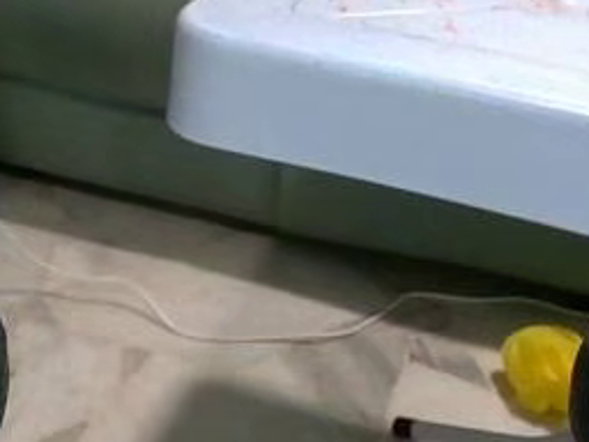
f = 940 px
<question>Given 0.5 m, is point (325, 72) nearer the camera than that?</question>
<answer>yes</answer>
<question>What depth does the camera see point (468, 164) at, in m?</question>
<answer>around 0.31 m</answer>
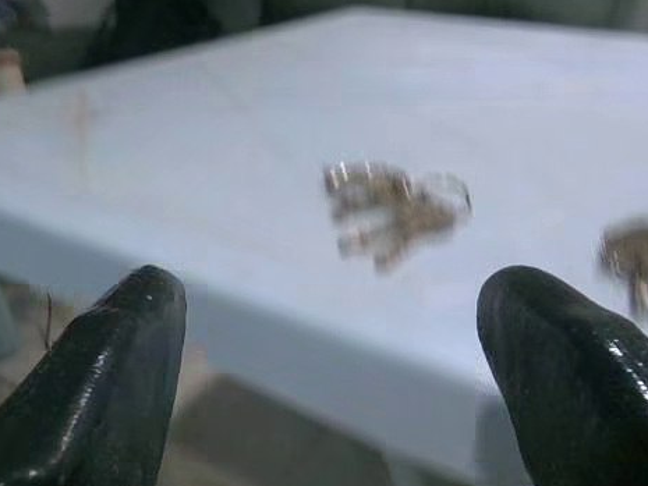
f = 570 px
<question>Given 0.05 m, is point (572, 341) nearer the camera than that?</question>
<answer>no</answer>
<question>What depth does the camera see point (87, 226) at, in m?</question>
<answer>around 0.24 m</answer>
